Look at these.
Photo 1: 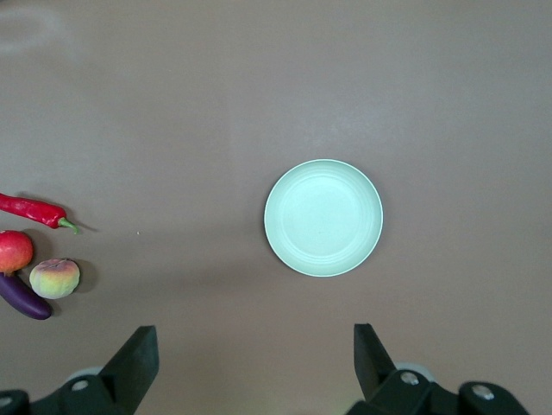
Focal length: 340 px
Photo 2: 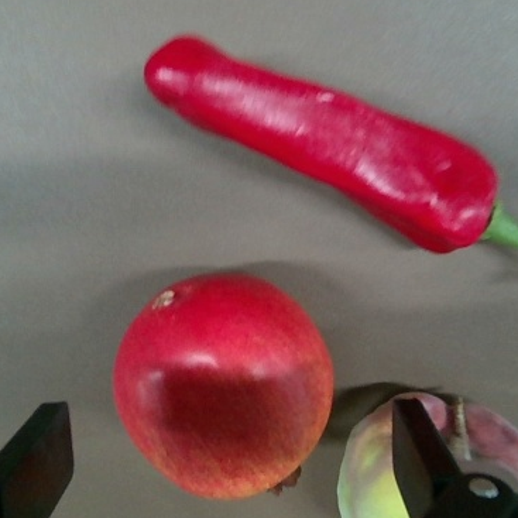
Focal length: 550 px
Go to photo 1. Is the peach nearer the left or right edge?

left

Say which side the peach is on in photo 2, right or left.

right

